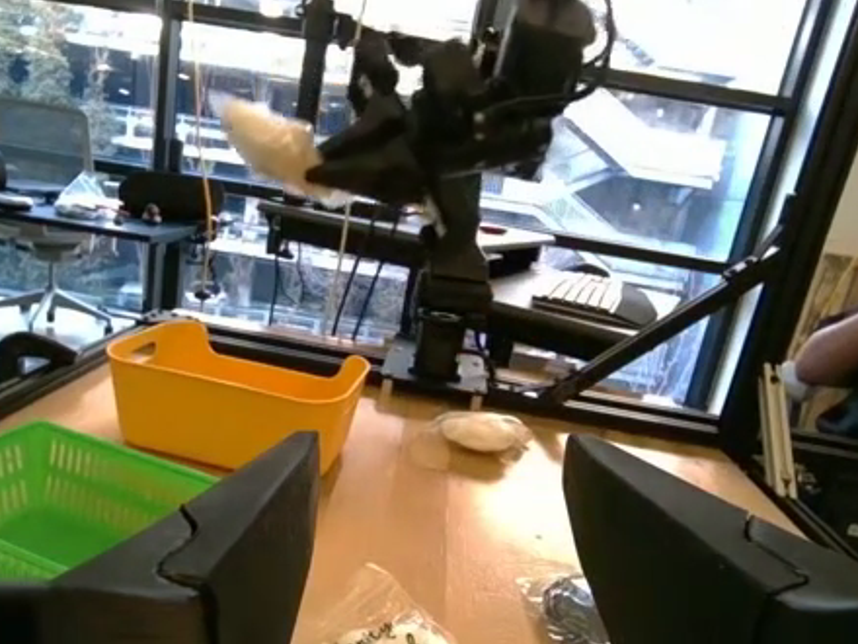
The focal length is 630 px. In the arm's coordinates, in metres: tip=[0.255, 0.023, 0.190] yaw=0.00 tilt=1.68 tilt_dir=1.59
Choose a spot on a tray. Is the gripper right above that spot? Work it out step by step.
Tray: pixel (240, 391)
Where the gripper would land: below the image
Gap right in the image ≈ -0.099 m
Gap up in the image ≈ 0.351 m
Image right, in the arm's axes = (cos(yaw), sin(yaw)) = (cos(0.00), sin(0.00)) = (1.000, 0.000)
Image up, in the arm's axes = (-sin(yaw), cos(yaw)) = (0.000, 1.000)
Move = gap right × image right + gap up × image up = -0.099 × (1.000, 0.000) + 0.351 × (0.000, 1.000) = (-0.099, 0.351) m
Target = tip + move = (0.255, 0.023) + (-0.099, 0.351) = (0.156, 0.374) m
Length of the move = √((-0.099)² + 0.351²) = 0.365 m
Lined up (within 0.02 m)? 0.365 ≥ 0.02, so no
